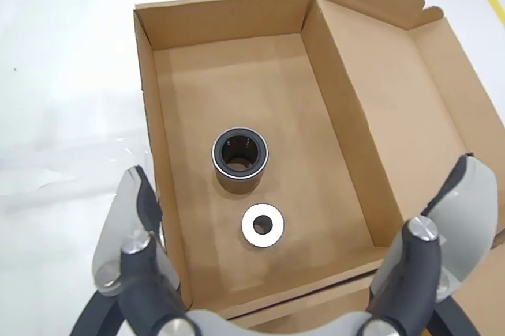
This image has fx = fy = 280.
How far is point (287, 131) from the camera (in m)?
0.337
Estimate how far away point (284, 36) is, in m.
0.384
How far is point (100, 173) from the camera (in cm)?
29.1
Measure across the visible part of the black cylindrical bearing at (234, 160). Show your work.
Real span ≈ 4.8 cm
Edges: (213, 160), (267, 160)
Span in the image = 267 - 213 = 54 px
